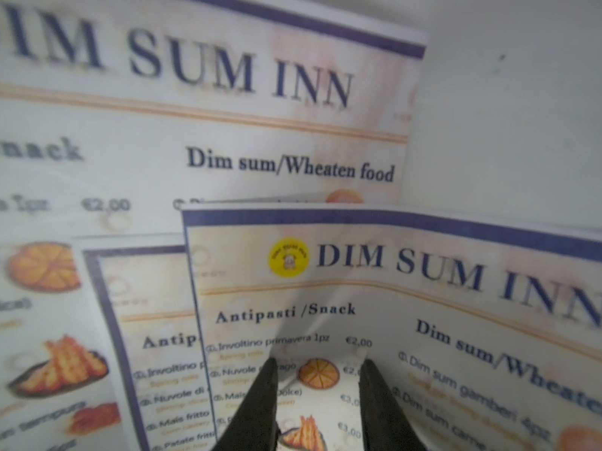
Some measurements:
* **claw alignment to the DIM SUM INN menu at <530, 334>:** 52 mm to the right; 35 mm up
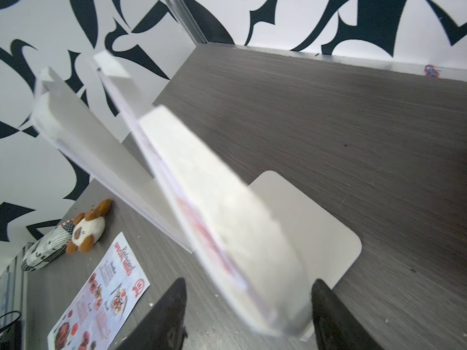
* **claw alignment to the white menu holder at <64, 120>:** 131 mm to the left; 59 mm up
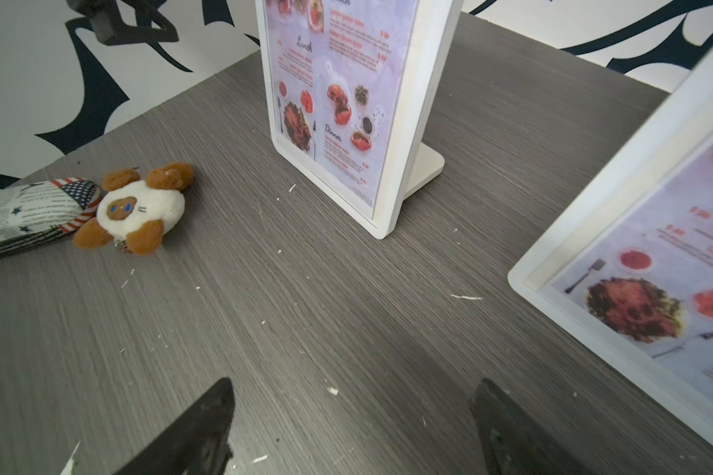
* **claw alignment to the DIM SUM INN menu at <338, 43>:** 18 mm to the left; 118 mm up
